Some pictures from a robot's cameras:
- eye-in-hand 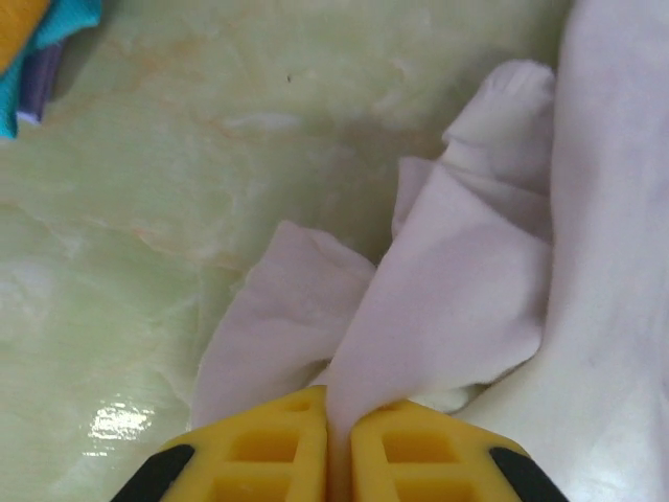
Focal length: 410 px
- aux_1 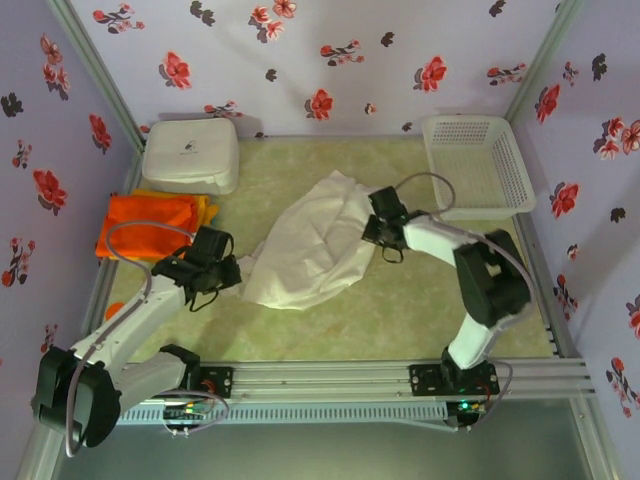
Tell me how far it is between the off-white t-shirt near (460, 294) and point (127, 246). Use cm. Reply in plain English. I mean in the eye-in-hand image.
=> About 12 cm.
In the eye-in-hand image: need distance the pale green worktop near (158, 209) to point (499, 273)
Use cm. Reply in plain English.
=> Around 12 cm, point to point.
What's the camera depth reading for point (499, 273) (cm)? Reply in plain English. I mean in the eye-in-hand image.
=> The camera is 11 cm from point (499, 273).
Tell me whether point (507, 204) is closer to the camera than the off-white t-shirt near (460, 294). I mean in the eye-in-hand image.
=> No
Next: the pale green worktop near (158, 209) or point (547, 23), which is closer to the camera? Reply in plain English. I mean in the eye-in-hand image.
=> Pretty sure it's the pale green worktop near (158, 209).
